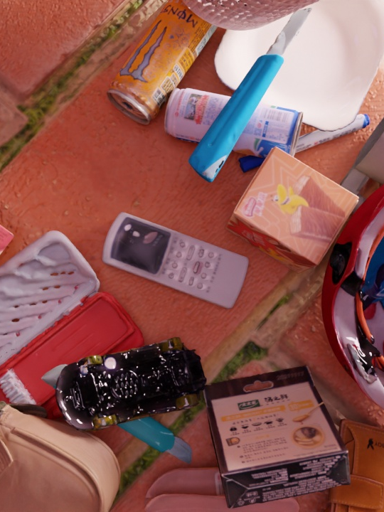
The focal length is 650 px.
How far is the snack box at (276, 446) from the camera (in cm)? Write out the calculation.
Edge pixels: (215, 453), (337, 429)
True size ≈ 11.9 cm
Apparent size = √((337 - 215)² + (453 - 429)²) = 124 px
Distance = focal length × true size / apparent size = 650 × 11.9 / 124 = 62.4 cm
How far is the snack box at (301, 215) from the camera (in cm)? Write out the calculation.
Edge pixels: (248, 184), (336, 238)
True size ≈ 10.3 cm
Apparent size = √((336 - 248)² + (238 - 184)²) = 103 px
Distance = focal length × true size / apparent size = 650 × 10.3 / 103 = 65.0 cm
